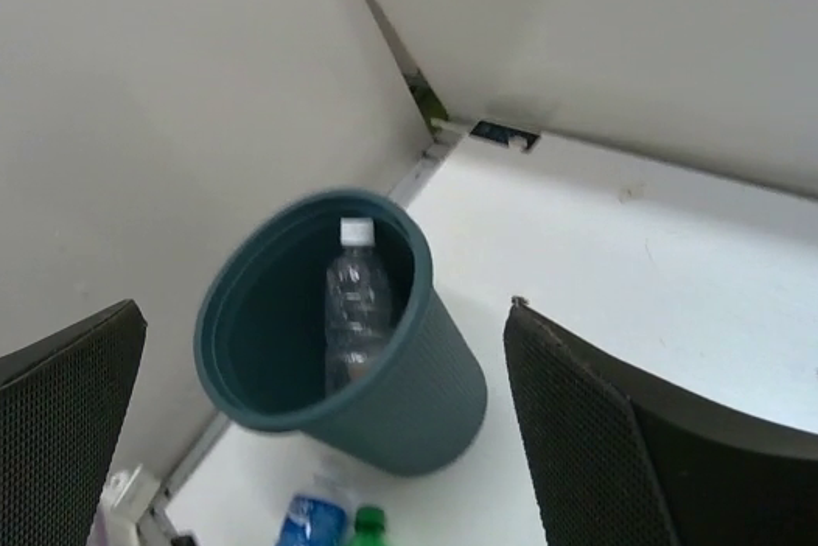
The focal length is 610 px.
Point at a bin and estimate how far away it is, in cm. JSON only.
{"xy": [433, 392], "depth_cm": 52.5}
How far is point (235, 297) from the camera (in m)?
0.594
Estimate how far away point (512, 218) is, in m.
0.767
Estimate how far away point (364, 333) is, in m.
0.545
